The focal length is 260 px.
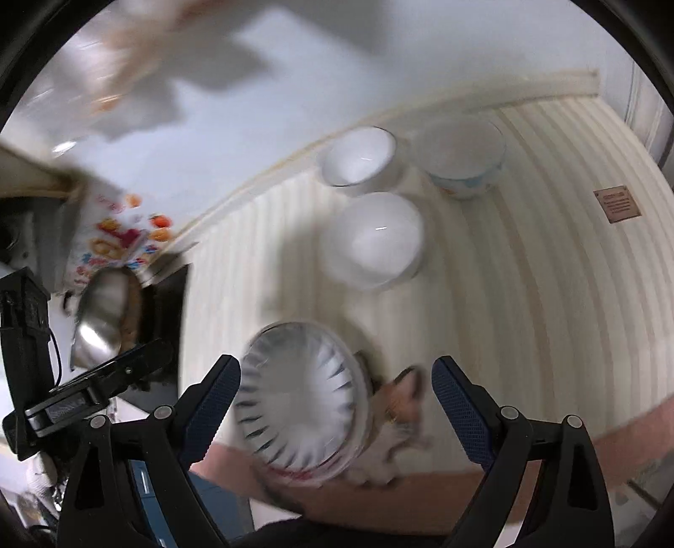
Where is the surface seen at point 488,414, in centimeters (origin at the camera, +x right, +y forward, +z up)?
(4.9, 6.6, -4.1)

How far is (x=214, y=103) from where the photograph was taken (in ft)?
0.954

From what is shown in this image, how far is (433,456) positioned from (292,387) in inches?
7.56

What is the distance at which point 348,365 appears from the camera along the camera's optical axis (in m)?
0.269

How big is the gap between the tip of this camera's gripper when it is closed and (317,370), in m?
0.187

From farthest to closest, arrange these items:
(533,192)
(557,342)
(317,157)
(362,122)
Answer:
(317,157), (362,122), (533,192), (557,342)

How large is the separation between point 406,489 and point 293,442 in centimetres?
15.0

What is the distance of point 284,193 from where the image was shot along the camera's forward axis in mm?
459

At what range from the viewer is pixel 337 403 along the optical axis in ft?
0.883

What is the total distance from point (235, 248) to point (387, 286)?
1.055ft

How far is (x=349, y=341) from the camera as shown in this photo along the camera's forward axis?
31.9 centimetres

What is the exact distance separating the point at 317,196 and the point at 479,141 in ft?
0.872

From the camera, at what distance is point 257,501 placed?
30.6 cm

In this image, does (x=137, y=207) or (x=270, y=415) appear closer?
(x=270, y=415)

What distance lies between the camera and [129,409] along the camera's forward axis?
1.949ft

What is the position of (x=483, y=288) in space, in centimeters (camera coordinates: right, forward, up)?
(16.3, 25.8, -0.3)

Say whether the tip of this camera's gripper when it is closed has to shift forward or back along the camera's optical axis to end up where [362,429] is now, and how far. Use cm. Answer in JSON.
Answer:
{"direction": "forward", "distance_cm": 12.1}

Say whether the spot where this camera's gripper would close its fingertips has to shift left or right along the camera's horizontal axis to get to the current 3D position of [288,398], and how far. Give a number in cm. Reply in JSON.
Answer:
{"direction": "left", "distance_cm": 6.2}

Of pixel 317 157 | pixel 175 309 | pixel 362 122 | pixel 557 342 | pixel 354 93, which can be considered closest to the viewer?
pixel 557 342

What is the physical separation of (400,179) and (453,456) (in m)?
0.365

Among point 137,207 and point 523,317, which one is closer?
point 523,317

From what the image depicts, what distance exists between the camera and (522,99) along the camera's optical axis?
0.273 metres

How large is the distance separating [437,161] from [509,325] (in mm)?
205

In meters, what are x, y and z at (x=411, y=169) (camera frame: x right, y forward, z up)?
(0.109, 0.345, 0.171)

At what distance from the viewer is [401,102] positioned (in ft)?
1.085

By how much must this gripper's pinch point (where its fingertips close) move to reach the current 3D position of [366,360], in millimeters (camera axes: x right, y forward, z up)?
(35, 172, -52)

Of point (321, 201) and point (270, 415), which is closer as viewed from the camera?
point (270, 415)
